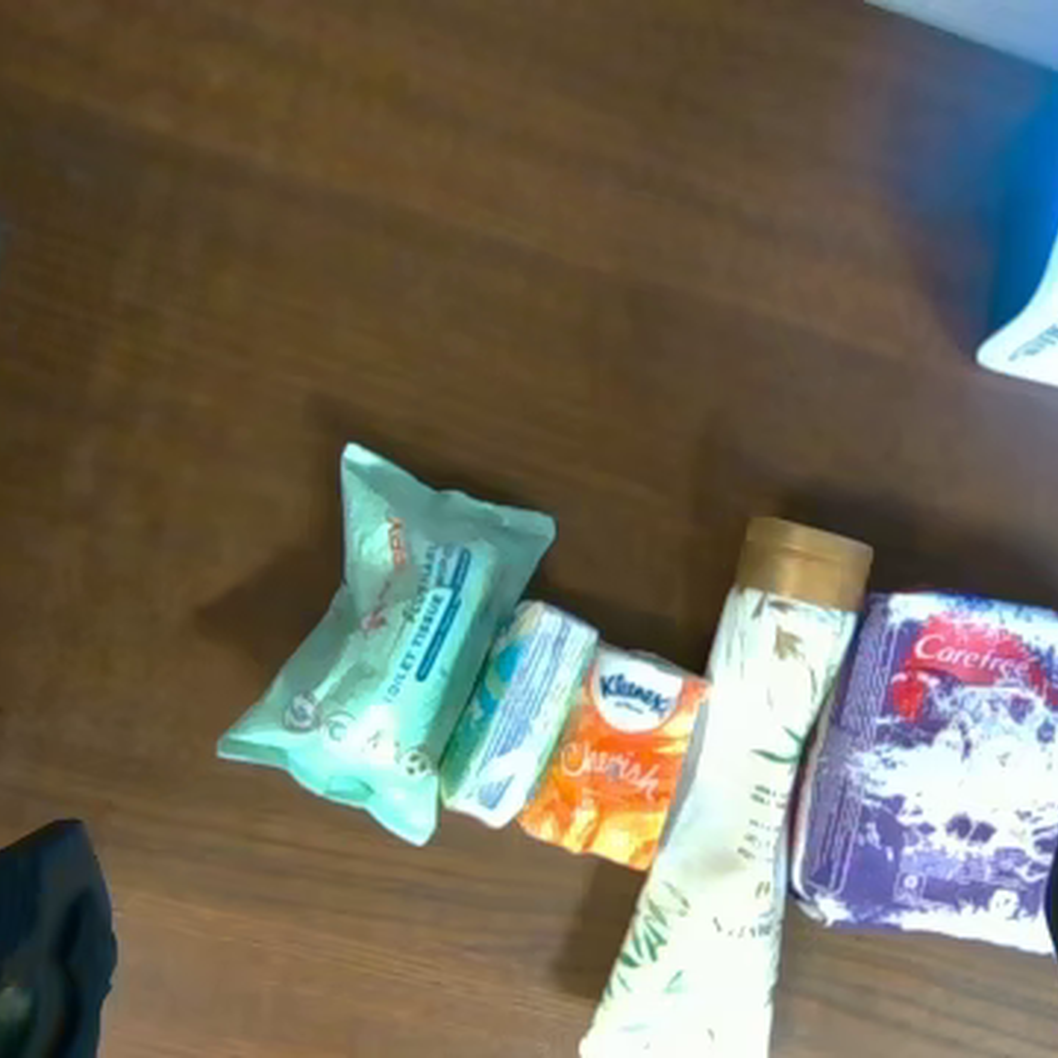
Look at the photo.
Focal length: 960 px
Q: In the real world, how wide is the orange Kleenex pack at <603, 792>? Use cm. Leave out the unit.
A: 4.5
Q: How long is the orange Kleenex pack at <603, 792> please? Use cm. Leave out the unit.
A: 7.4
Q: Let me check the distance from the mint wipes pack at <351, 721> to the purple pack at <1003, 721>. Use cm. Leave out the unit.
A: 22.6
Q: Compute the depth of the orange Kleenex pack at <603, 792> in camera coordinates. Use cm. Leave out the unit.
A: 34.6
